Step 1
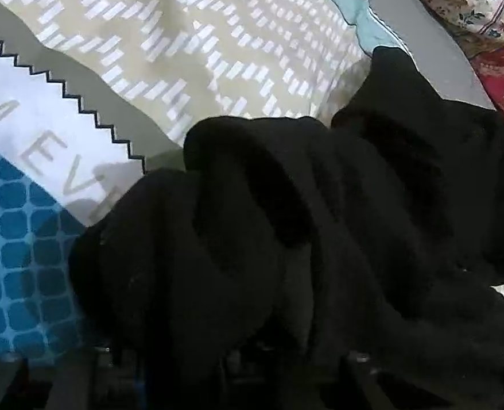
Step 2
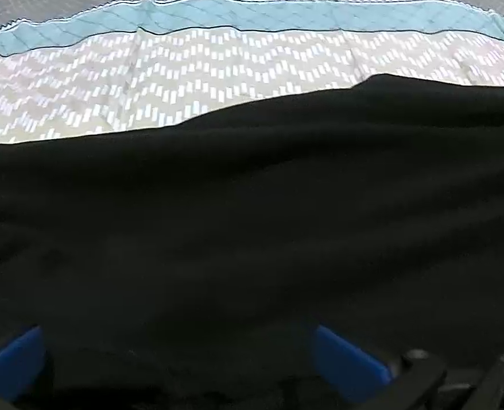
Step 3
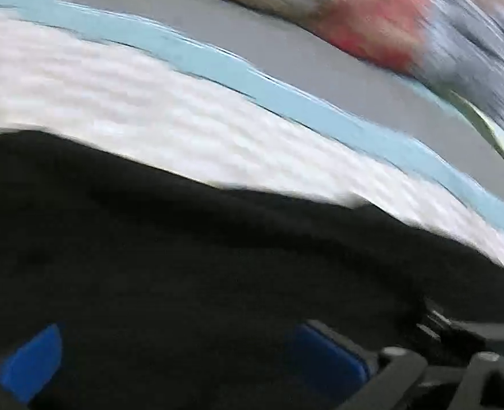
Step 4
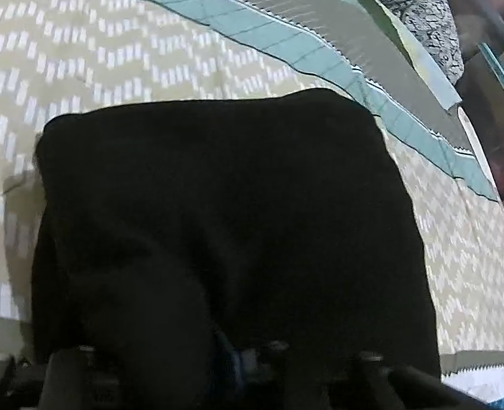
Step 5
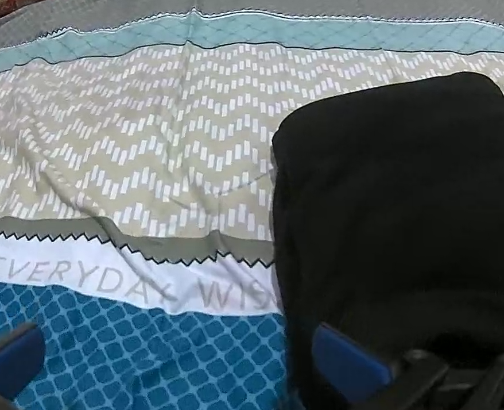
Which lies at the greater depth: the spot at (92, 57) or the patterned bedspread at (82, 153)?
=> the spot at (92, 57)
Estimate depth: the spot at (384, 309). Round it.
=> approx. 8in
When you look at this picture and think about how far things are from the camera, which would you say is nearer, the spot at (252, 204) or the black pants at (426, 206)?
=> the black pants at (426, 206)
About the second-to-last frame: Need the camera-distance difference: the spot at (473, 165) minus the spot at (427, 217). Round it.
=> approx. 10in
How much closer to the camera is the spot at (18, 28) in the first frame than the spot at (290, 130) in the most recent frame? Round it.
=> 5in
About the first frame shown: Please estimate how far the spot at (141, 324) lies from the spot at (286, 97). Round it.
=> approx. 7in
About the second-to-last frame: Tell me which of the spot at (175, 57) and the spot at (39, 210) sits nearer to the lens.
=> the spot at (39, 210)
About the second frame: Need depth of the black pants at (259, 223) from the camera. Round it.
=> approx. 10in
